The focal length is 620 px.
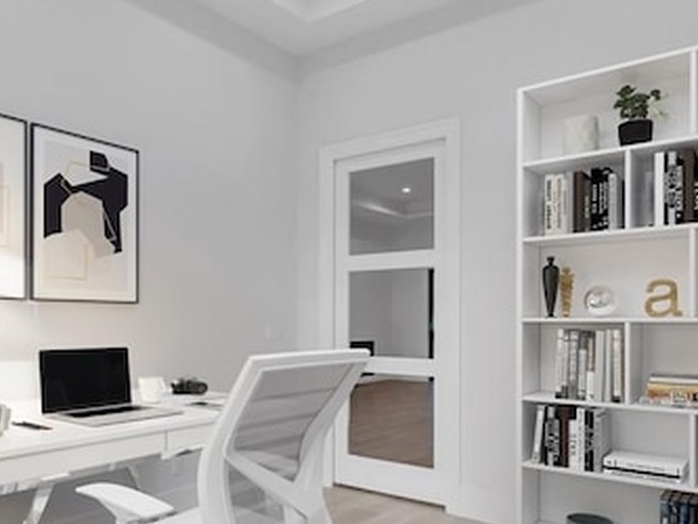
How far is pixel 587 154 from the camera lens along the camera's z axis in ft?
10.1

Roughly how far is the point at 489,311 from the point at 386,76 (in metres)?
1.62

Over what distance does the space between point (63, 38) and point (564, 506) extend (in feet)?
11.1

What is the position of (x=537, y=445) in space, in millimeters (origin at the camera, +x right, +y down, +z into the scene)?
(901, 901, 3088)

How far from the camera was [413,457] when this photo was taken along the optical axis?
12.5 feet

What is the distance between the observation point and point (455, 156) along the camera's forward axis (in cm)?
376

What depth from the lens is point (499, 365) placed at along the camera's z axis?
350 centimetres

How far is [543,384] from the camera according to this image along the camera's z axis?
11.0ft

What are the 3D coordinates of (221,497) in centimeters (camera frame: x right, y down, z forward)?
(-32, 60, 149)

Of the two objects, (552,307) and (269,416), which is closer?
(269,416)

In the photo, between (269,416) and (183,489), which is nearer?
(269,416)

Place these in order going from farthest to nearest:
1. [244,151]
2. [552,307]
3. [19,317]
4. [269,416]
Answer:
[244,151], [552,307], [19,317], [269,416]

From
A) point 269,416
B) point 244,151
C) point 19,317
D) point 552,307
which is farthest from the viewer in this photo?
point 244,151

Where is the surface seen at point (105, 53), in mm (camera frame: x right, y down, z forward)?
(-1237, -1045, 3110)

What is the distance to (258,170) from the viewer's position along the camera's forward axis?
4.07 meters

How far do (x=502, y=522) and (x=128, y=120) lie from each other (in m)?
2.93

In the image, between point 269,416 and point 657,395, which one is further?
point 657,395

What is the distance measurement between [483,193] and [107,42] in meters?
2.16

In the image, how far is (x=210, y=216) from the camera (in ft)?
12.0

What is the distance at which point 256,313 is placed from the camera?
12.9 ft

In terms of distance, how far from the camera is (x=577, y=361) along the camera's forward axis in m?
3.06

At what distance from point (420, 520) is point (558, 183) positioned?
193cm

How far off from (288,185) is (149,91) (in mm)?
1255
